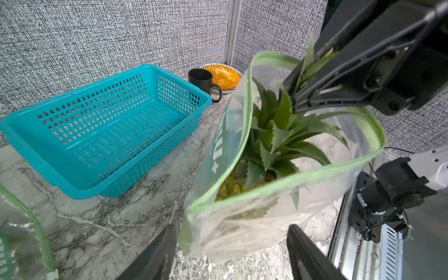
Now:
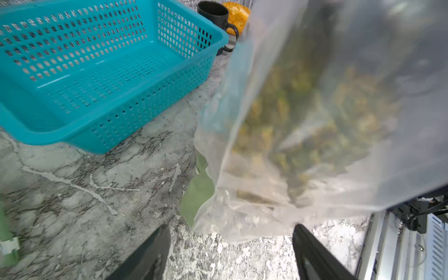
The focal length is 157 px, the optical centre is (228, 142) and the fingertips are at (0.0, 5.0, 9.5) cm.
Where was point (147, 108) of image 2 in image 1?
[152, 158]
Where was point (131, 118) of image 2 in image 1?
[140, 168]
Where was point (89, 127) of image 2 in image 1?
[112, 181]
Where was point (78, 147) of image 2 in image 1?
[100, 195]
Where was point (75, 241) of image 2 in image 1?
[98, 269]
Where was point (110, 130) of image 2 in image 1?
[125, 180]
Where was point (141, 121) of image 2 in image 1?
[147, 168]
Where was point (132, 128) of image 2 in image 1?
[140, 175]
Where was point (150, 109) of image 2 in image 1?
[154, 159]
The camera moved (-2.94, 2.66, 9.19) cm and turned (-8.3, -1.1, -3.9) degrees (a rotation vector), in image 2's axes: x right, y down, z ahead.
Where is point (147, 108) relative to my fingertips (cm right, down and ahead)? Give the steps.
Same point in image 1: (152, 158)
Lens distortion: small, but non-square pixels can throw off triangulation
Depth ≈ 26.3 cm
Right of the camera ≈ -13.8 cm
Down from the camera ≈ -5.4 cm
Offset = (right, down, depth) − fingertips = (-13.8, -5.4, 26.3) − (0.0, 5.0, 9.5) = (-13.8, -10.4, 16.8) cm
Between the fingers? no
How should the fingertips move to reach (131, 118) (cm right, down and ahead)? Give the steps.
Same point in image 1: (140, 168)
Lens distortion: small, but non-square pixels can throw off triangulation
Depth ≈ 24.8 cm
Right of the camera ≈ -15.5 cm
Down from the camera ≈ -3.6 cm
Offset = (right, down, depth) − fingertips = (-15.5, -3.6, 24.8) − (0.0, 5.0, 9.5) = (-15.5, -8.6, 15.3) cm
Between the fingers? no
